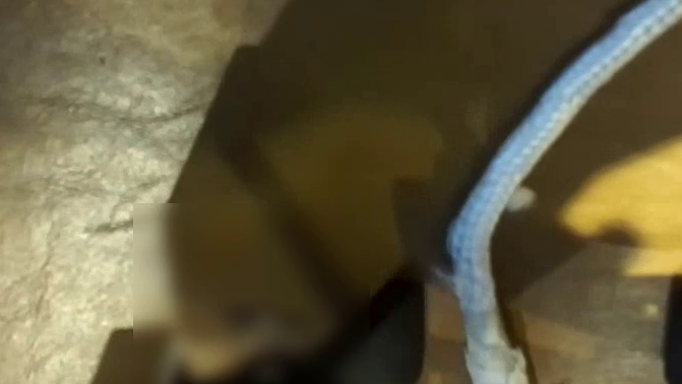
Where along the depth axis is the point at [573, 20], counting from the camera? 13.0 centimetres
How far off is the point at [481, 229] from whoever took this picture? 13.4 centimetres
How far back from the lens is the point at [308, 99]? 13.3 centimetres
